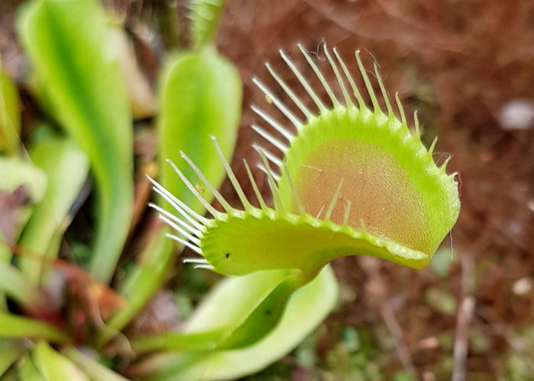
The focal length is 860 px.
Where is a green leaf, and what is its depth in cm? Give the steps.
Pixel: (189, 131)
Opposite edges: (104, 341), (214, 53)
Size in pixels = √((214 − 104)² + (341 − 53)²) = 308 px
True size ≈ 3.9 cm
Depth = focal length × true size / size in pixels = 860 × 3.9 / 308 = 10.9 cm
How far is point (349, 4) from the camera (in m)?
0.143
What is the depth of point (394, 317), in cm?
12.0
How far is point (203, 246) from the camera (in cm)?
6.9
